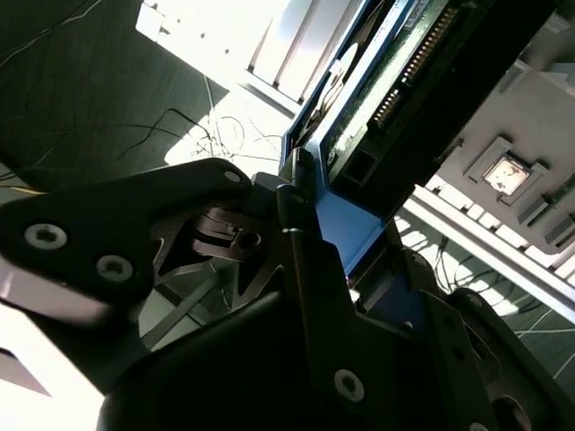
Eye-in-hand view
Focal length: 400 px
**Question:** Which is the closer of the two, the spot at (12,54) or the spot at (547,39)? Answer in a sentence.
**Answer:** Looking at the spot at (12,54) and the spot at (547,39), what sits nearer the lens is the spot at (547,39).

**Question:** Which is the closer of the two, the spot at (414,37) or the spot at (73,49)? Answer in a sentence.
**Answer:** Looking at the spot at (414,37) and the spot at (73,49), what sits nearer the lens is the spot at (414,37).

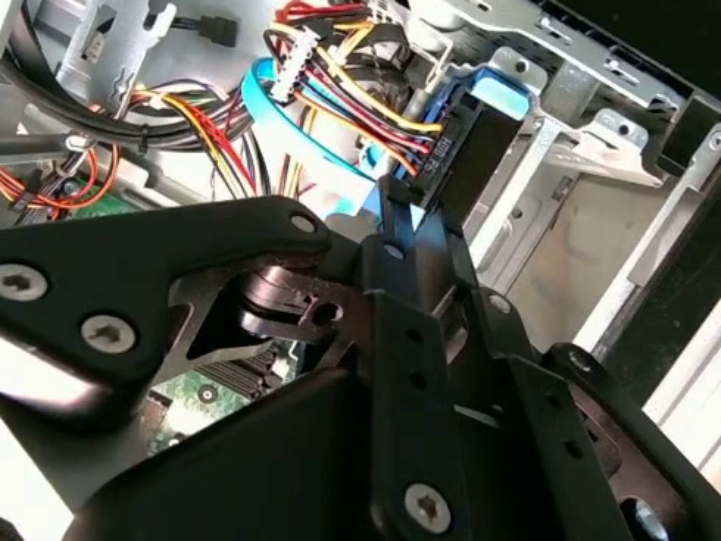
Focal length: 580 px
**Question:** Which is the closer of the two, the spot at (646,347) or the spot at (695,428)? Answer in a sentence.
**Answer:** Looking at the spot at (646,347) and the spot at (695,428), what sits nearer the lens is the spot at (646,347).

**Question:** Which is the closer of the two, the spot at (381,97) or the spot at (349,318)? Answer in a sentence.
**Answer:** Looking at the spot at (381,97) and the spot at (349,318), what sits nearer the lens is the spot at (349,318).

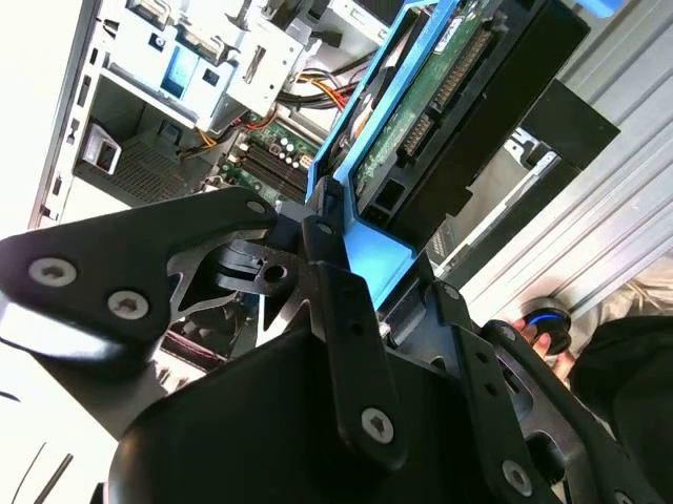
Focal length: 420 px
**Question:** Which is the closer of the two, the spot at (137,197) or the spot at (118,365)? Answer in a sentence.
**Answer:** Looking at the spot at (137,197) and the spot at (118,365), what sits nearer the lens is the spot at (118,365).

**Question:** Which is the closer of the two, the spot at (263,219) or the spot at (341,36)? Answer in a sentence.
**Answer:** Looking at the spot at (263,219) and the spot at (341,36), what sits nearer the lens is the spot at (263,219).

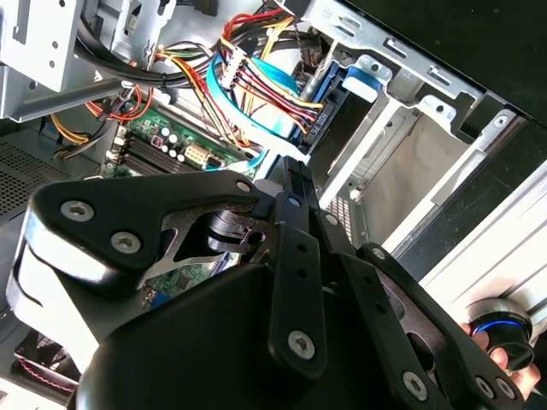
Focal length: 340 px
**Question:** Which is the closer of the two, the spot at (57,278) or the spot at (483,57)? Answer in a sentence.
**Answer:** Looking at the spot at (57,278) and the spot at (483,57), what sits nearer the lens is the spot at (57,278).

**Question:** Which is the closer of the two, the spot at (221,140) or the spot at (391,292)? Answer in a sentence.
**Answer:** Looking at the spot at (221,140) and the spot at (391,292), what sits nearer the lens is the spot at (391,292).

